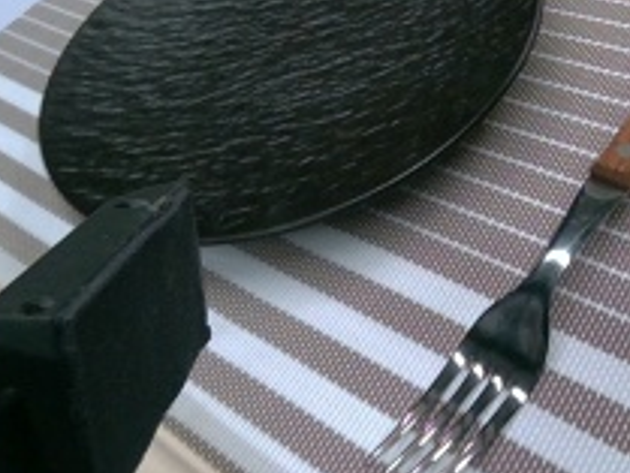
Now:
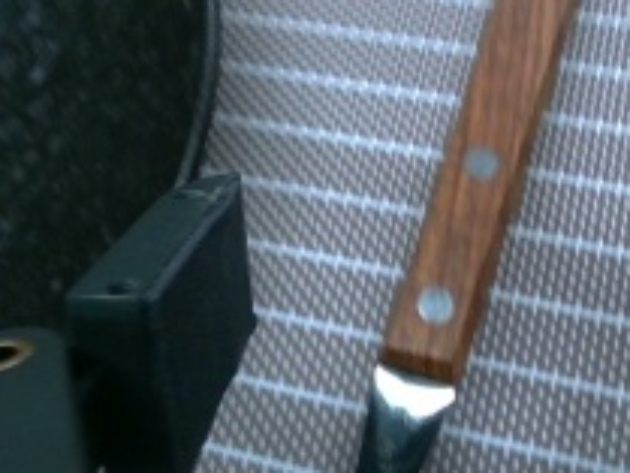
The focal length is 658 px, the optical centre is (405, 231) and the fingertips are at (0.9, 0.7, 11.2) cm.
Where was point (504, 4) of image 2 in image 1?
out of view
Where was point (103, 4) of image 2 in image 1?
[477, 6]
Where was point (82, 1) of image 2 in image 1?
[464, 5]
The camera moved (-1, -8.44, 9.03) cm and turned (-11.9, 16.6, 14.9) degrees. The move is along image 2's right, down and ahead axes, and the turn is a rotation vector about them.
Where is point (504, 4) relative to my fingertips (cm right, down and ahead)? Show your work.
Same point in image 1: out of view, so can't triangulate
Depth ≈ 12.8 cm
Right of the camera = (x - centre x) · depth / focal length = (504 - 405) · 12.8 / 658 = 1.9 cm
Down from the camera = (y - centre y) · depth / focal length = (4 - 231) · 12.8 / 658 = -4.4 cm
From the fingertips = (right, down, depth) - fingertips = (1.9, -4.4, 12.8) - (0.9, 0.7, 11.2) = (1.0, -5.1, 1.6) cm
Between the fingers? no
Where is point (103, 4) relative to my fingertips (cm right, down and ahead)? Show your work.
Same point in image 1: (477, 6)
Lens distortion: small
Corrected for the turn = (477, 6) rotated by (11.9, -16.6, -14.9) degrees = (195, -155)
Shift in y = -155 - 4 = -159 px
Pixels from centre = -155 - 231 = -386 px
Depth = (focal length · move down - pixels from centre · move ahead) / shift = (658 · (-8.44) - (-386) · 9.03) / (-159) = (-5553.52 - (-3485.58)) / (-159) = -2067.94 / (-159) = 13.0 cm
Right of the camera = (x - centre x) · depth / focal length = (103 - 405) · 13.0 / 658 = -6.0 cm
Down from the camera = (y - centre y) · depth / focal length = (4 - 231) · 13.0 / 658 = -4.5 cm
From the fingertips = (right, down, depth) - fingertips = (-6.0, -4.5, 13.0) - (0.9, 0.7, 11.2) = (-6.9, -5.2, 1.8) cm
Between the fingers? no
